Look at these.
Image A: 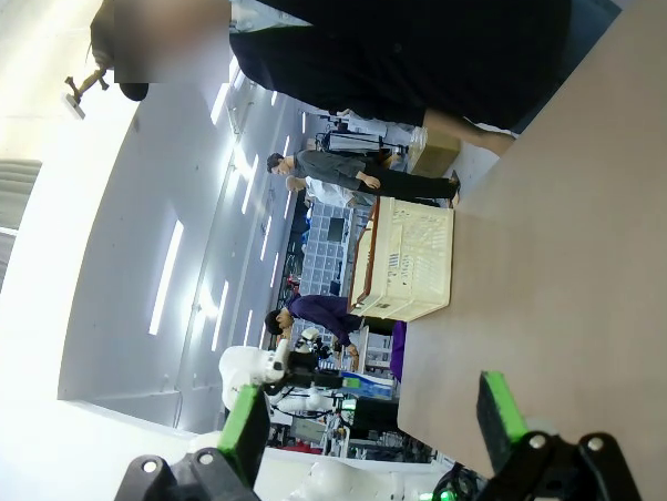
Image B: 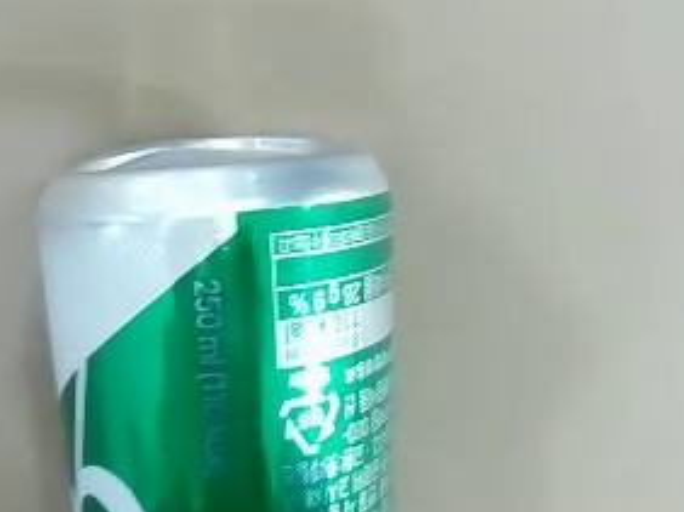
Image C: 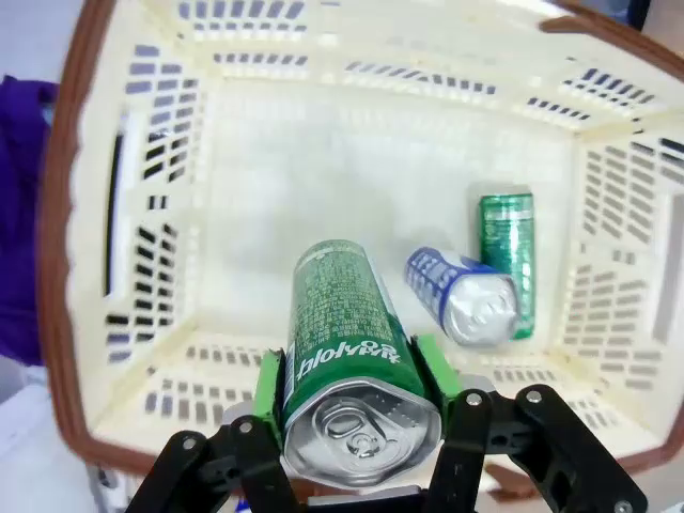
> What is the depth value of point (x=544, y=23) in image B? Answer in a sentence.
The depth of point (x=544, y=23) in image B is 17.1 cm.
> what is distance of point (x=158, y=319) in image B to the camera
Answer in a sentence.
Along the camera's viewing axis, point (x=158, y=319) in image B is 11.4 cm out.
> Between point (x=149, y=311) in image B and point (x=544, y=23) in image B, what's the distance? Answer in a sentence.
The distance from point (x=149, y=311) in image B to point (x=544, y=23) in image B is 10.3 cm.
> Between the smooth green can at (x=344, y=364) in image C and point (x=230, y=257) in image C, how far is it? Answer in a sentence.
The direct distance between point (x=230, y=257) in image C and the smooth green can at (x=344, y=364) in image C works out to 24.9 cm.
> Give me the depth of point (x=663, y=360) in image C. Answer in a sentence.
Looking through the camera, point (x=663, y=360) in image C is about 20.0 cm away.
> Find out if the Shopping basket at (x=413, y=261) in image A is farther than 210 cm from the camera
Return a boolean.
False
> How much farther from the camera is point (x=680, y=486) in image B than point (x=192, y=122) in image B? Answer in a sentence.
Compared with point (x=192, y=122) in image B, point (x=680, y=486) in image B is farther from the lens by 4.8 cm.
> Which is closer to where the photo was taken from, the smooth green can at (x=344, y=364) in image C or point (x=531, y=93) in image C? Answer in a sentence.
Measured from the camera, the closer of the smooth green can at (x=344, y=364) in image C and point (x=531, y=93) in image C is the smooth green can at (x=344, y=364) in image C.
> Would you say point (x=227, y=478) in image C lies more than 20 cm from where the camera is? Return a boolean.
False
